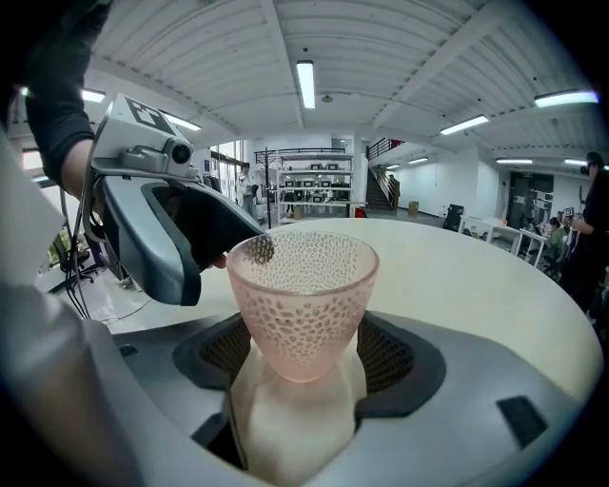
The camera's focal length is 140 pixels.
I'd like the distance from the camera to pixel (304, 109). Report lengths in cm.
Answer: around 276.6 cm
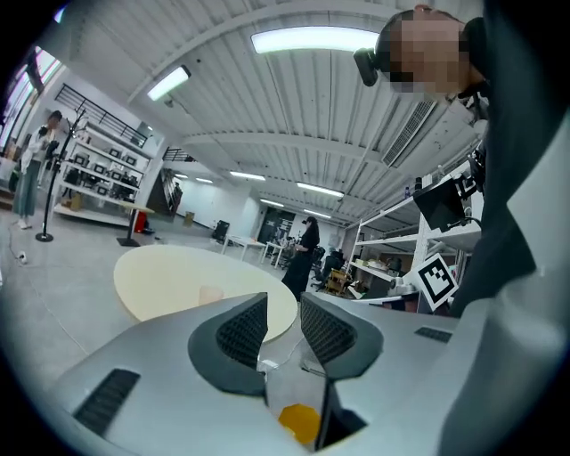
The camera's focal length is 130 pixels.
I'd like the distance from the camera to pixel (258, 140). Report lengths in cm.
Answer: around 248.7 cm
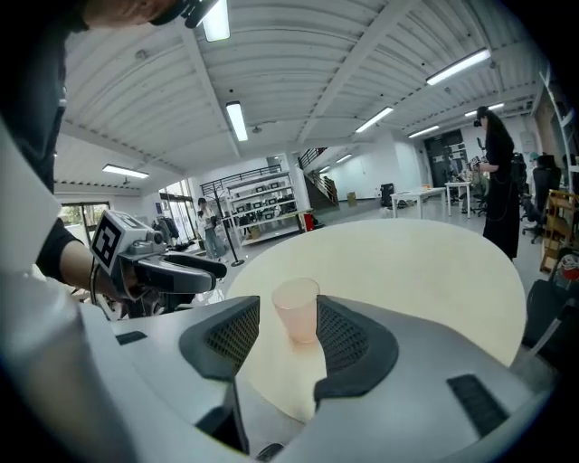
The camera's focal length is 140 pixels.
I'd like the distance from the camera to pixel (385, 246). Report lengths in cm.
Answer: around 49.1 cm
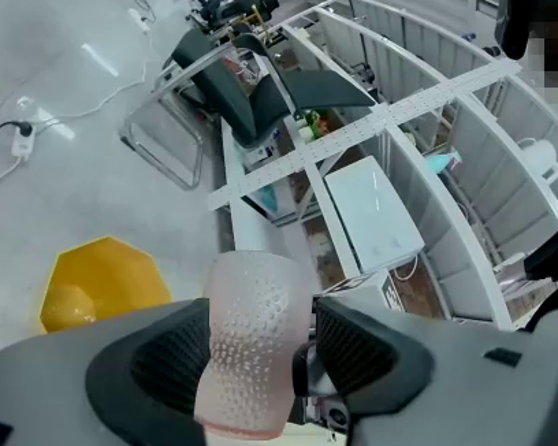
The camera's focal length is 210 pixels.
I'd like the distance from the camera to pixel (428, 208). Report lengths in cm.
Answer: around 81.8 cm
